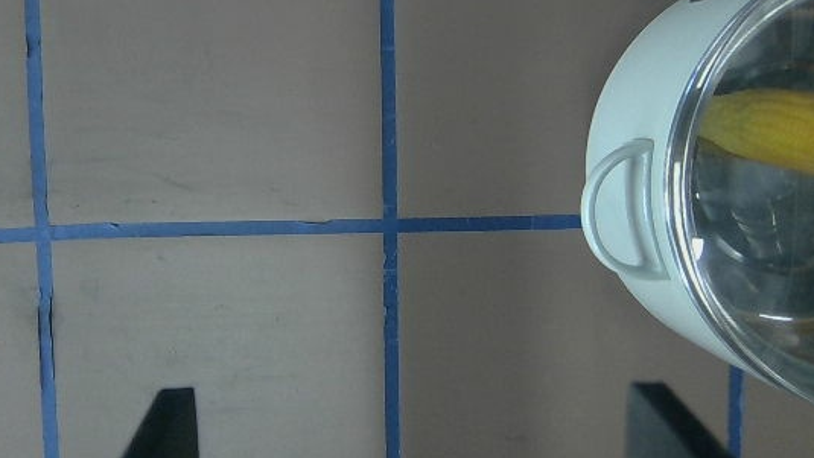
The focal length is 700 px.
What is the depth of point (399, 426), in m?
0.49
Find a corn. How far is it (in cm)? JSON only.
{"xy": [781, 130], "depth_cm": 38.8}
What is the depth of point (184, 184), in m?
0.48
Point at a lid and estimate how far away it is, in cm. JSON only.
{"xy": [750, 157], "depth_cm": 40.4}
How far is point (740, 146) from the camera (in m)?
0.40
